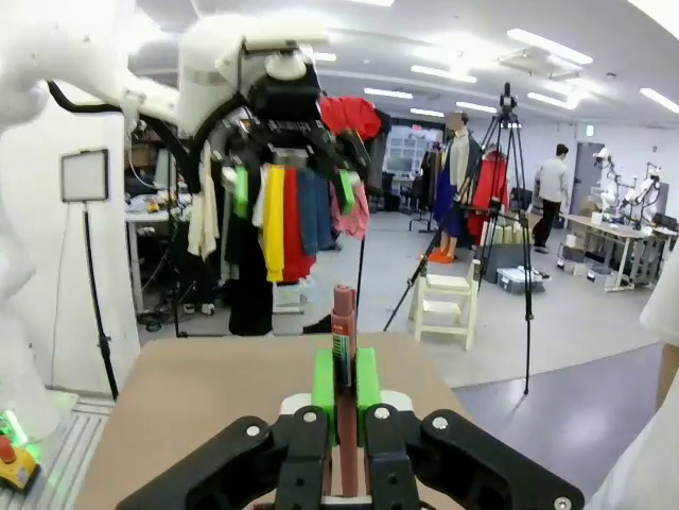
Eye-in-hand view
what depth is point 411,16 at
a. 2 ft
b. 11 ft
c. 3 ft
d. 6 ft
b. 11 ft
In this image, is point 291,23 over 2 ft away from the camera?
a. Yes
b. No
b. No
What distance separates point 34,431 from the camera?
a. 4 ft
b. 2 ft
b. 2 ft
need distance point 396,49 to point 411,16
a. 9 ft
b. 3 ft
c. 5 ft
b. 3 ft
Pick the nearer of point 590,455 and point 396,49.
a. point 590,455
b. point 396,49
a. point 590,455
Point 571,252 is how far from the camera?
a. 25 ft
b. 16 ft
b. 16 ft
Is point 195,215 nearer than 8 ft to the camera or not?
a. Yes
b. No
a. Yes
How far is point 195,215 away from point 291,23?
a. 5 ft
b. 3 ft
a. 5 ft
